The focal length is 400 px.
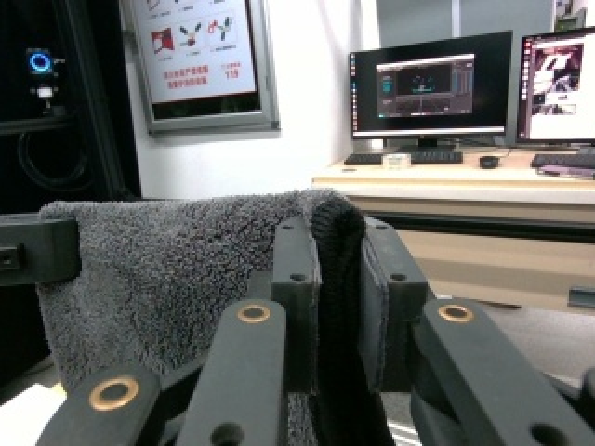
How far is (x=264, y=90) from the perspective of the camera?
1399mm

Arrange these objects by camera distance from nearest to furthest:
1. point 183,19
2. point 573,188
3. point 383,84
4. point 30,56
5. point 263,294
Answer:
1. point 263,294
2. point 573,188
3. point 30,56
4. point 183,19
5. point 383,84

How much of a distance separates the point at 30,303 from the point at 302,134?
1.16 m

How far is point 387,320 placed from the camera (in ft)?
0.26

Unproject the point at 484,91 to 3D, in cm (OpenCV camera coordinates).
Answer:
(69.6, -48.9, 150.0)

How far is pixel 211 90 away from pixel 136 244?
1.49 meters

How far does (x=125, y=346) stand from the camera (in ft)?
0.49

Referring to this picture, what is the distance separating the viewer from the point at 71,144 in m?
1.50

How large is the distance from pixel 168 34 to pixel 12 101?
58.7 cm

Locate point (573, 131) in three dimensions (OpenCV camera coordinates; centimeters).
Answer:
(93.4, -31.1, 135.8)

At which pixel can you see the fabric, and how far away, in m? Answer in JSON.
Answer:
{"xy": [171, 270], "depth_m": 0.137}

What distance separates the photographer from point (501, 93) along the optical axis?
147.3 centimetres

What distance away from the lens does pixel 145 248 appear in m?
0.14

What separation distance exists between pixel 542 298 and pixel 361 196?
0.65 metres

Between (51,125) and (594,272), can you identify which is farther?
(51,125)

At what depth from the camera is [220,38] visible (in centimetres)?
142.7

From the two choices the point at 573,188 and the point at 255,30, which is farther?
the point at 255,30

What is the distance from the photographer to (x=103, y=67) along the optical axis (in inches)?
55.71
